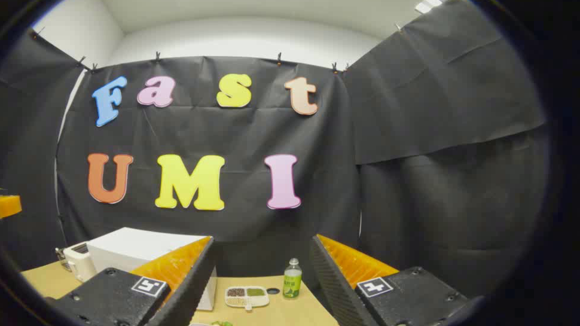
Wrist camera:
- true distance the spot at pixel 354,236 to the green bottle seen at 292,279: 49 centimeters
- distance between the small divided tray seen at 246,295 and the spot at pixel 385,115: 105 centimeters
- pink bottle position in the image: no pink bottle in this image
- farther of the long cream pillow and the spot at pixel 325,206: no long cream pillow visible
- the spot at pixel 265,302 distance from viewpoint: 50 centimeters
